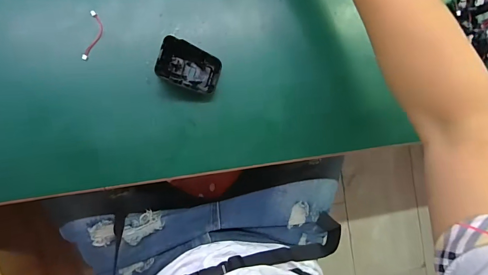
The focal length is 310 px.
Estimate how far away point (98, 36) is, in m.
0.33
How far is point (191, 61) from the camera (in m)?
0.31
